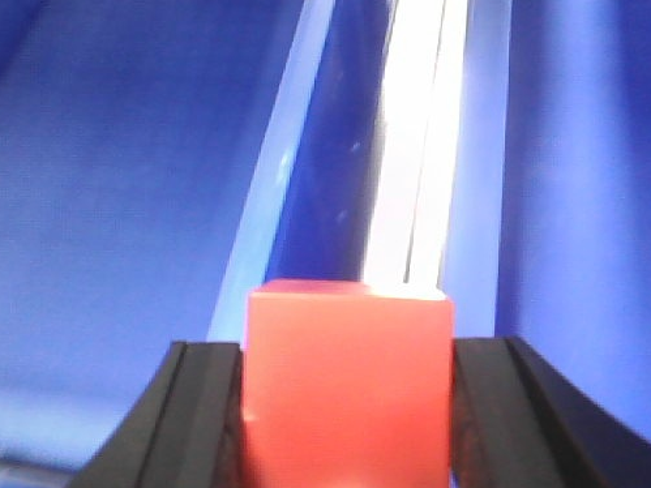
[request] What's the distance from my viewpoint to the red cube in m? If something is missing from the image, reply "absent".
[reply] 0.101 m
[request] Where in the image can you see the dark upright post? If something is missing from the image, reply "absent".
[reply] absent
